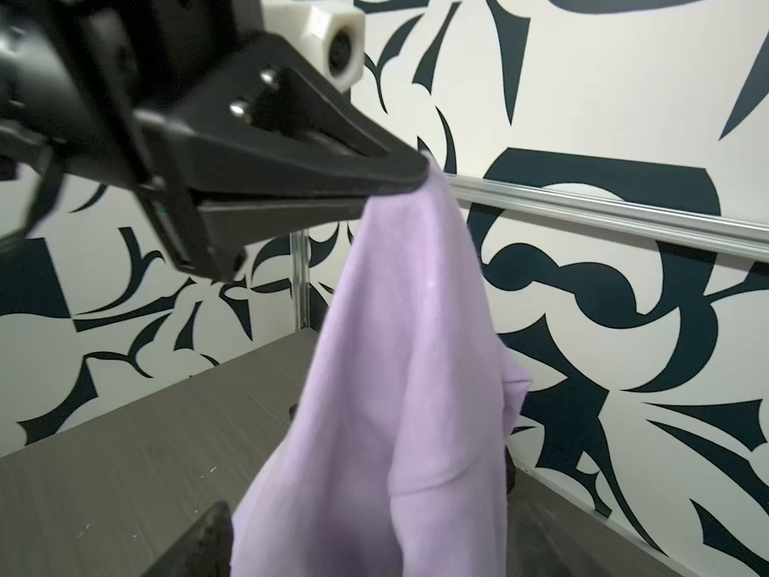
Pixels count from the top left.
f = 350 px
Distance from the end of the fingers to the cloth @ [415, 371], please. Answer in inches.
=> 1.6 inches.
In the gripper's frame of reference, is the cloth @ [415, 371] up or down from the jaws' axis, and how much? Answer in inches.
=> Up: 0.9 inches.
